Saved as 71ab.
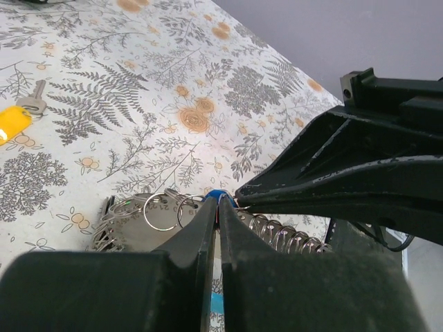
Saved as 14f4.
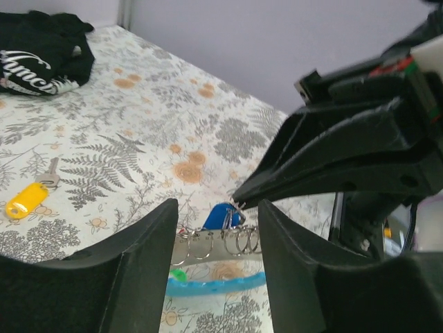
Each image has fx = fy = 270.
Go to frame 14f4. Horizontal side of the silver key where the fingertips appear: right
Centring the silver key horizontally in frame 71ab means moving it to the right.
